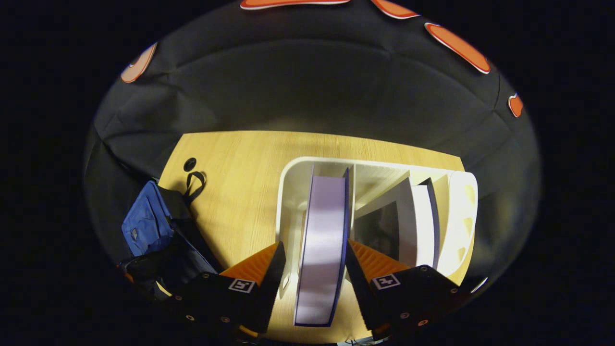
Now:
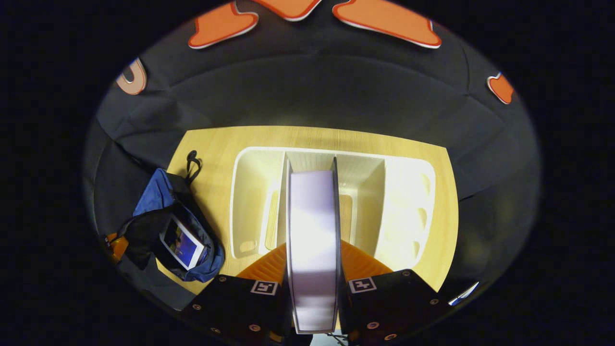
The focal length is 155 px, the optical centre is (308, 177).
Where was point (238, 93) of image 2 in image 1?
[266, 85]
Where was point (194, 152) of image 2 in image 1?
[192, 160]
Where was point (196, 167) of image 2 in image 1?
[198, 183]
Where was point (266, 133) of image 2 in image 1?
[286, 140]
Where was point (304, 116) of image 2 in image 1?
[337, 122]
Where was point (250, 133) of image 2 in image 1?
[264, 140]
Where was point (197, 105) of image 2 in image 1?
[203, 100]
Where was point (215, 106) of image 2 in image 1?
[228, 102]
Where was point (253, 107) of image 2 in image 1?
[279, 106]
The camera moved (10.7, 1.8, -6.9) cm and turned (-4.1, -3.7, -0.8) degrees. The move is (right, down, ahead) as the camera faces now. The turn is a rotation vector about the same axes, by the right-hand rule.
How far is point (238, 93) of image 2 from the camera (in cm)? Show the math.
Same point in image 1: (266, 85)
Lens distortion: too large to triangulate
Depth by eye ~ 28.5 cm
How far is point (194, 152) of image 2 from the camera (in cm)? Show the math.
Same point in image 1: (192, 160)
Lens distortion: too large to triangulate
Depth by eye ~ 49.3 cm
